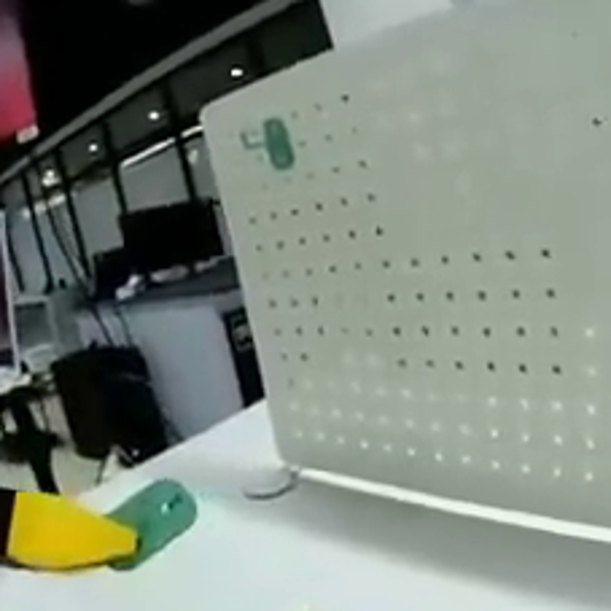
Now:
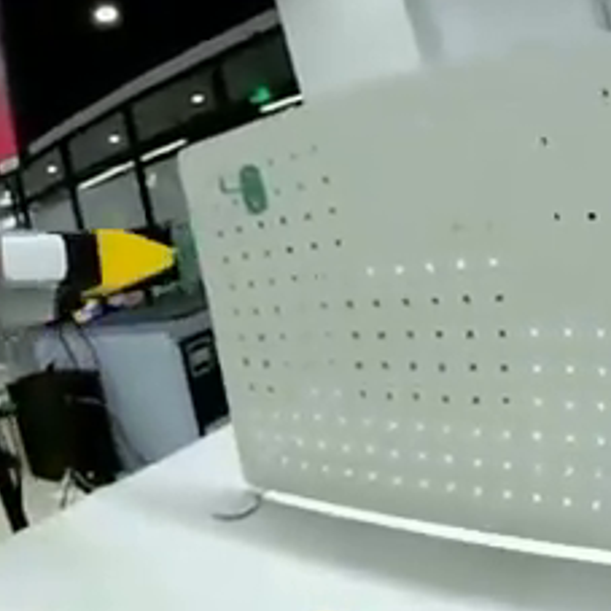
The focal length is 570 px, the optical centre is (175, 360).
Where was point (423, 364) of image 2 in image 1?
[463, 329]
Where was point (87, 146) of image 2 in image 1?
[126, 124]
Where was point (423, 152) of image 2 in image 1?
[454, 98]
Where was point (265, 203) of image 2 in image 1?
[291, 157]
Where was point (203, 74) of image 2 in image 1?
[239, 46]
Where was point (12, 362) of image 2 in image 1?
[57, 340]
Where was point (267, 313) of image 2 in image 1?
[298, 276]
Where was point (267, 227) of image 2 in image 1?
[295, 183]
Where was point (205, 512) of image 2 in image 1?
[239, 491]
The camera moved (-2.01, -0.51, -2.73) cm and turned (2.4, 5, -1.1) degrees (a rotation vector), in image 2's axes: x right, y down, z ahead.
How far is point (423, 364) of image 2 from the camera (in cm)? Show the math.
In image 1: (463, 329)
Lens distortion: too large to triangulate
Estimated depth ≈ 41.2 cm
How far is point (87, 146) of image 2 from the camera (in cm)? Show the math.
In image 1: (126, 124)
Lens distortion: too large to triangulate
Estimated depth ≈ 486.5 cm
